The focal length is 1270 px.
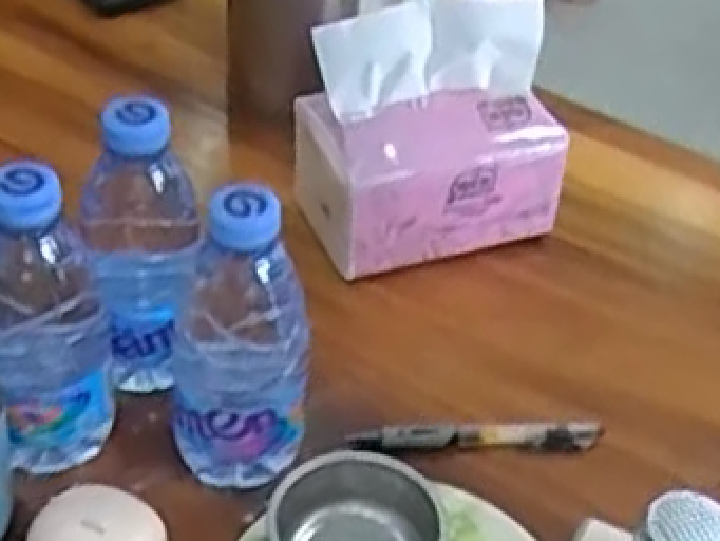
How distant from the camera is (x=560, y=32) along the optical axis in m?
2.536

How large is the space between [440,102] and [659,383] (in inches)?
8.29

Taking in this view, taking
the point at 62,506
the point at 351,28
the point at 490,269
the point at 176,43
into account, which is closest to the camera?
the point at 62,506

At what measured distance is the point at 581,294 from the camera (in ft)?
2.563

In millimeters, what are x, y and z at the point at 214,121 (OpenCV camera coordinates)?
(-111, -114, 981)

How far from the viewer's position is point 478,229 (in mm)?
777

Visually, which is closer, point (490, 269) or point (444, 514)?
point (444, 514)

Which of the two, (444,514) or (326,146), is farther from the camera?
(326,146)

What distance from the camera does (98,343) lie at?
65.5 centimetres

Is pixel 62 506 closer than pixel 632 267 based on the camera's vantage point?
Yes

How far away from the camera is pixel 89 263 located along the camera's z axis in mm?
615

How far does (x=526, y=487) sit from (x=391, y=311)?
14.8 centimetres

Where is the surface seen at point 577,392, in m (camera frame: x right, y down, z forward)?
(0.125, 0.070, 0.725)

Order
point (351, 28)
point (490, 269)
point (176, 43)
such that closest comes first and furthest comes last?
point (351, 28) → point (490, 269) → point (176, 43)

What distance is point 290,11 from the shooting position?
850 mm

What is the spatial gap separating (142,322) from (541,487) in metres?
0.228

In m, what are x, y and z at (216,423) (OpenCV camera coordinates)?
(-0.069, 0.074, 0.615)

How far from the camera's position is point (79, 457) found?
649 mm

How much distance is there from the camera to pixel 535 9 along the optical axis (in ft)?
2.413

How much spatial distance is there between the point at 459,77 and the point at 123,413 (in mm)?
273

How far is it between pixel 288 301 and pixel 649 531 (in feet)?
0.707

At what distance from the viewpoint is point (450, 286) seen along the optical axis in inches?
30.75

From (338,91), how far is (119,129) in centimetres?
16.2
